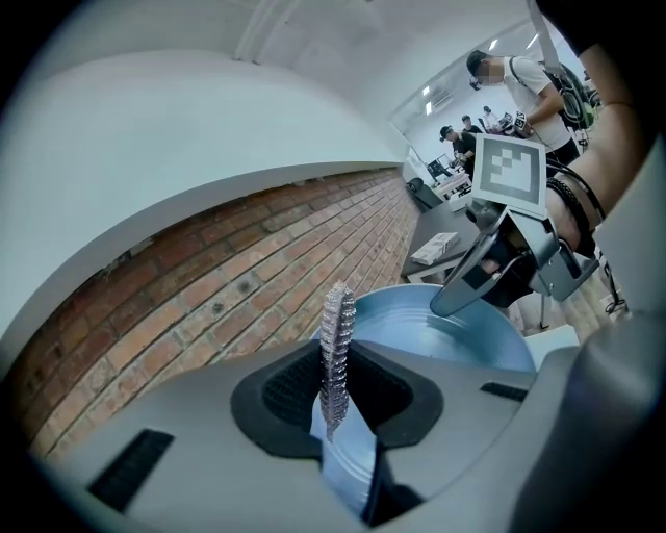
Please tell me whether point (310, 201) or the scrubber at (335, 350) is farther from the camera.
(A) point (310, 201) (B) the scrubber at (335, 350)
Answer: (A) point (310, 201)
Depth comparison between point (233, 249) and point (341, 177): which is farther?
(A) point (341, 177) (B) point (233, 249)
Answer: (A) point (341, 177)
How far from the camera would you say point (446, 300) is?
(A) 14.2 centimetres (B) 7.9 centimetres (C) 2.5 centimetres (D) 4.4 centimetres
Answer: (A) 14.2 centimetres
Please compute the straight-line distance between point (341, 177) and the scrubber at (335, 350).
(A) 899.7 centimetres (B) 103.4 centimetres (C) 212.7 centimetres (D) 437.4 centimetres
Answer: (B) 103.4 centimetres
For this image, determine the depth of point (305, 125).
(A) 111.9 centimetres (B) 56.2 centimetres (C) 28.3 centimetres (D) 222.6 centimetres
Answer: (B) 56.2 centimetres
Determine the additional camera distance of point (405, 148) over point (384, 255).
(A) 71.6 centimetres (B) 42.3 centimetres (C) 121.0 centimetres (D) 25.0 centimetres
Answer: (C) 121.0 centimetres
